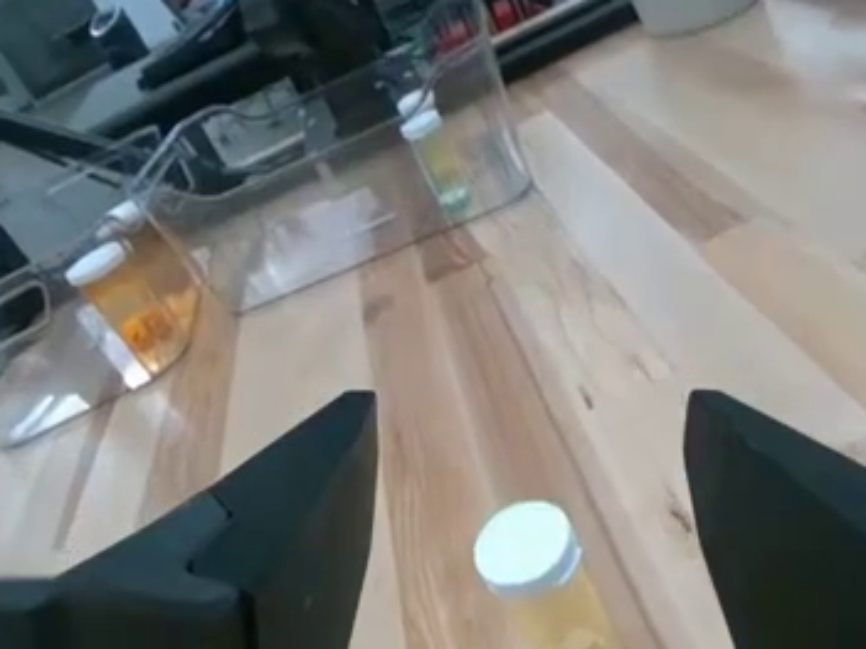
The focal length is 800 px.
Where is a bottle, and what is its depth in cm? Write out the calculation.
Pixel: (526, 544)
Endpoints: (515, 623), (592, 590)
Size in pixels = √((592 - 515)² + (623 - 590)²) = 84 px
Actual size ≈ 2.3 cm
Depth = focal length × actual size / size in pixels = 800 × 2.3 / 84 = 21.9 cm
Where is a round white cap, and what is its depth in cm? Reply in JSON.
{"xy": [423, 124], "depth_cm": 50.6}
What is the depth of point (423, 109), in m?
0.503
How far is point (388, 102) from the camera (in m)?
0.694
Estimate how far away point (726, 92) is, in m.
0.544
